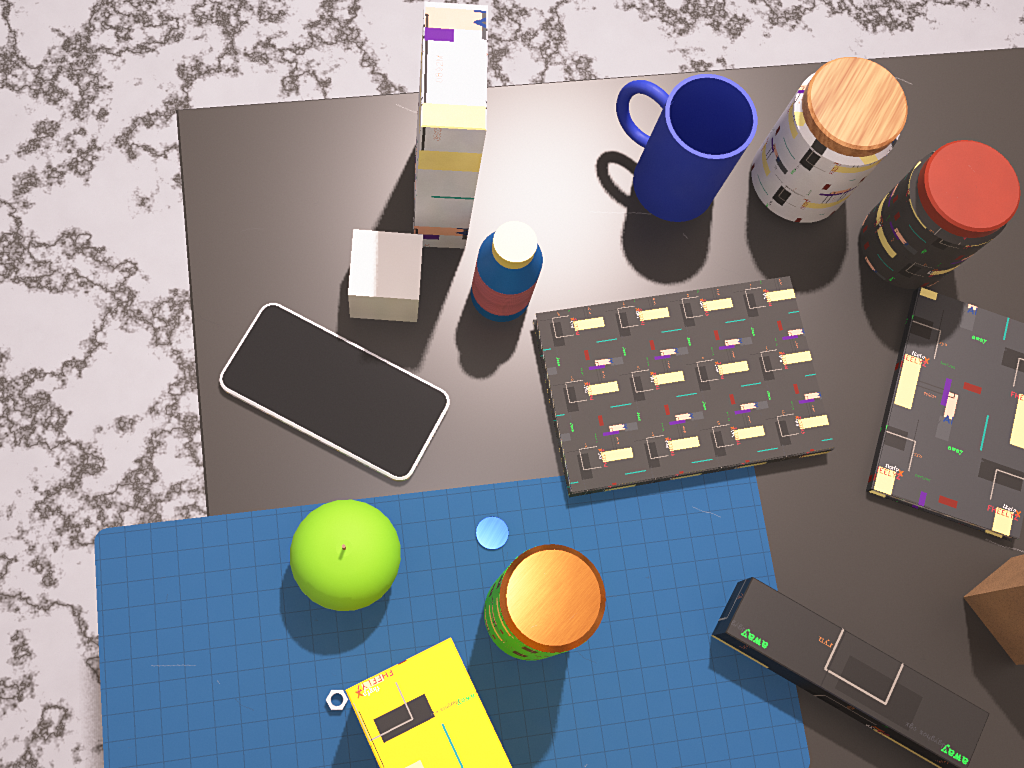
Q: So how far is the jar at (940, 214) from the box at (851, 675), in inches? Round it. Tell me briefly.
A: Just about 13 in.
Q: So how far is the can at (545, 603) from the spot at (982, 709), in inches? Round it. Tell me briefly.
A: Just about 13 in.
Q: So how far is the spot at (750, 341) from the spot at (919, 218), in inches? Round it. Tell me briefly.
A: Just about 6 in.
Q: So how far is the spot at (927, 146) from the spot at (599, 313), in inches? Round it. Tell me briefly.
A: Just about 13 in.
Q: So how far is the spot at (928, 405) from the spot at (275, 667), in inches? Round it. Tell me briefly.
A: Just about 21 in.
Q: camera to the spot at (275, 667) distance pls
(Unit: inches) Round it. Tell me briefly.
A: Looks like 31 in.
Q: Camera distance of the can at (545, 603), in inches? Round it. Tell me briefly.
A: Approximately 28 in.
